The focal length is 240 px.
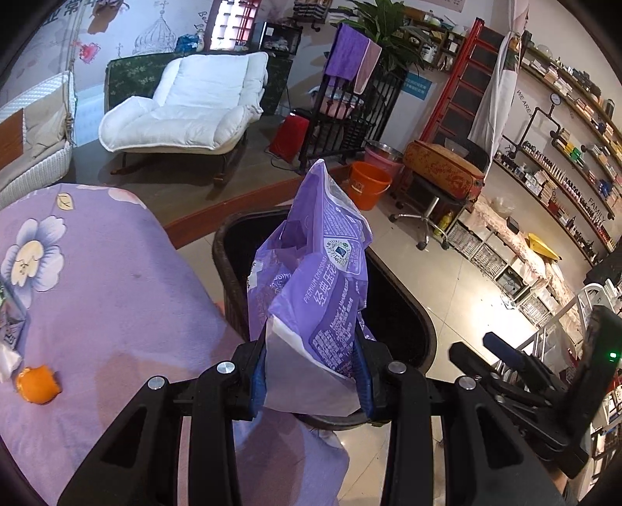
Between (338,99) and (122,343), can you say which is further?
(338,99)

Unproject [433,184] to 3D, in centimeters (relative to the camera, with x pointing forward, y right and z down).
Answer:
(127.2, 73.8, -47.4)

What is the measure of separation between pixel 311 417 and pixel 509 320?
5.968ft

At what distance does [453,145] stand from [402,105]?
0.698 meters

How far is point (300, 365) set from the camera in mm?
87

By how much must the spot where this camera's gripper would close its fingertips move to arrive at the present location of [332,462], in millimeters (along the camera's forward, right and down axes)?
(1, 16, 115)

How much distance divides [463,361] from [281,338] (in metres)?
0.148

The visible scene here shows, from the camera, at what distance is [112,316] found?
5.26 inches

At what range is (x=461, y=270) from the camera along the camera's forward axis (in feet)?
4.807

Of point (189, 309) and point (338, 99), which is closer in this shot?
point (189, 309)

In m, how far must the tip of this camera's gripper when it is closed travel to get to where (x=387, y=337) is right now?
0.233

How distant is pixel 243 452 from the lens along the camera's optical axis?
10.3 centimetres

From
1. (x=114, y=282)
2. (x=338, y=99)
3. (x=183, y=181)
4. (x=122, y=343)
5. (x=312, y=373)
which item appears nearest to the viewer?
(x=312, y=373)

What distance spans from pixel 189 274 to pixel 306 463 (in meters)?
0.185

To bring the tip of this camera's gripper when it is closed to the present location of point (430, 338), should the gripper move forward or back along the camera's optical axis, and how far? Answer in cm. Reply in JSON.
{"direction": "forward", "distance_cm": 12.4}

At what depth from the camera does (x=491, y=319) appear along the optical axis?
1.204m

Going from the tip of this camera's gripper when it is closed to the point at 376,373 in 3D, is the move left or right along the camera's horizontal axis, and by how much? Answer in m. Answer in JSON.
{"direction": "right", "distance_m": 0.023}

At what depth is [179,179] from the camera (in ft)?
3.493

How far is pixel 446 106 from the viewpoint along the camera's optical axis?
1.304m

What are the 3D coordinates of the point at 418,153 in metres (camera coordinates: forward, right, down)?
(1.260, 0.656, -0.667)

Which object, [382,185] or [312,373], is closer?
[312,373]

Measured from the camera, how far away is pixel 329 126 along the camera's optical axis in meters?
1.450

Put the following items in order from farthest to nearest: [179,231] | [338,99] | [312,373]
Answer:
[338,99], [179,231], [312,373]

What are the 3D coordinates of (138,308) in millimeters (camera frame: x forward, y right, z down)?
(145, -134, 36)

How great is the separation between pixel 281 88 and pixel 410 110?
1471 mm

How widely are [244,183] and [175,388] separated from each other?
1.274 meters

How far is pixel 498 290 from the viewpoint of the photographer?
145.0 centimetres
